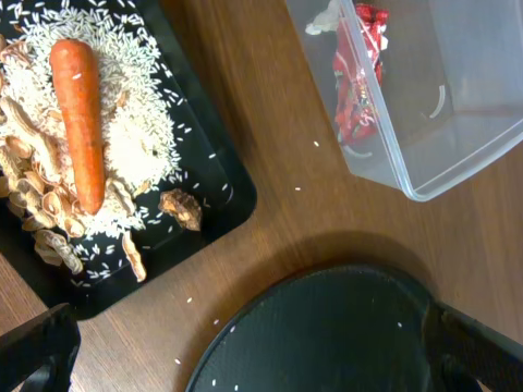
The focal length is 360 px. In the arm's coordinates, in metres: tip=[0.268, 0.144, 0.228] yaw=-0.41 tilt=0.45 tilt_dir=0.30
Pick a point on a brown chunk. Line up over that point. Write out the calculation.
Brown chunk: at (180, 206)
Spot straight below the gripper: (160, 192)
Error right in the picture ≈ 0.015 m
Error up in the picture ≈ -0.010 m
Picture right, in the arm's axes = (cos(yaw), sin(yaw)) = (cos(-0.41), sin(-0.41)) = (0.917, -0.399)
Picture up, in the arm's axes = (-sin(yaw), cos(yaw)) = (0.399, 0.917)
Move = error right · picture right + error up · picture up = 0.015 · (0.917, -0.399) + (-0.010) · (0.399, 0.917) = (0.010, -0.015) m
New position = tip + move = (0.268, 0.144) + (0.010, -0.015) = (0.278, 0.129) m
Distance to move = √(0.010² + (-0.015)²) = 0.018 m
Lined up before moving (within 0.02 m)? 0.018 < 0.02, so yes
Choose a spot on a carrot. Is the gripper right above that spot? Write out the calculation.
Carrot: at (73, 59)
Spot straight below the gripper: (160, 192)
Error right in the picture ≈ -0.060 m
Error up in the picture ≈ 0.103 m
Picture right, in the arm's axes = (cos(yaw), sin(yaw)) = (cos(-0.41), sin(-0.41)) = (0.917, -0.399)
Picture up, in the arm's axes = (-sin(yaw), cos(yaw)) = (0.399, 0.917)
Move = error right · picture right + error up · picture up = -0.060 · (0.917, -0.399) + 0.103 · (0.399, 0.917) = (-0.014, 0.118) m
New position = tip + move = (0.268, 0.144) + (-0.014, 0.118) = (0.254, 0.262) m
Distance to move = √((-0.014)² + 0.118²) = 0.119 m
Lined up (within 0.02 m)? 0.119 ≥ 0.02, so no
